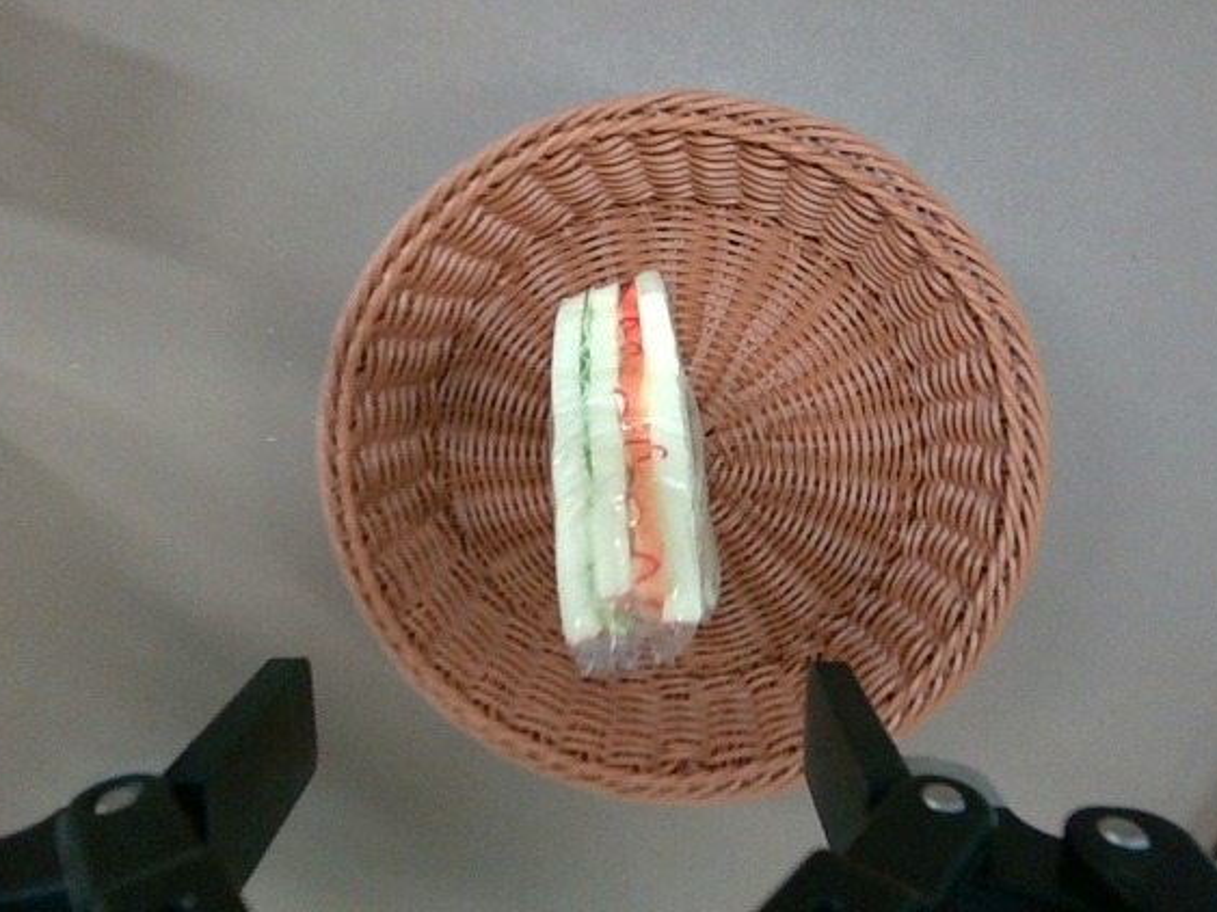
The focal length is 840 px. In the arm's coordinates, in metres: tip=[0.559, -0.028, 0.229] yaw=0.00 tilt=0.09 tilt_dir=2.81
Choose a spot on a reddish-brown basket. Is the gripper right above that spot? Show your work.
Reddish-brown basket: at (861, 359)
Spot straight below the gripper: (622, 511)
Offset right in the image ~ 0.095 m
Offset up in the image ~ 0.043 m
Image right, in the arm's axes = (cos(yaw), sin(yaw)) = (cos(0.00), sin(0.00)) = (1.000, 0.000)
Image up, in the arm's axes = (-sin(yaw), cos(yaw)) = (0.000, 1.000)
Move = offset right * image right + offset up * image up = 0.095 * (1.000, 0.000) + 0.043 * (0.000, 1.000) = (0.095, 0.043) m
Target = tip + move = (0.559, -0.028) + (0.095, 0.043) = (0.654, 0.015) m
Distance to move = sqrt(0.095**2 + 0.043**2) = 0.104 m
Lined up (within 0.02 m)? 0.104 >= 0.02, so no
